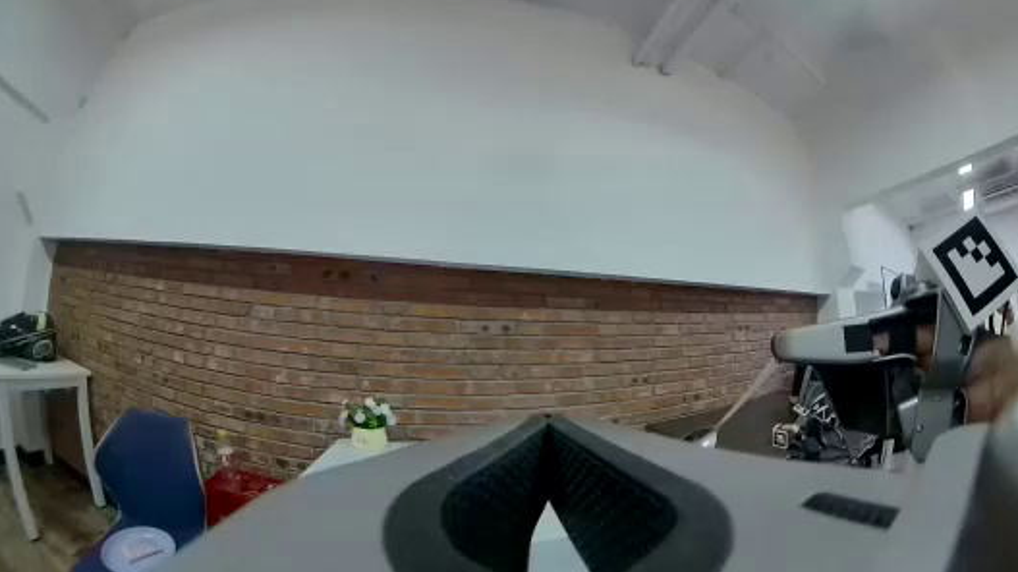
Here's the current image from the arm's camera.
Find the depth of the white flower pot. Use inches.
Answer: 32.4 in.
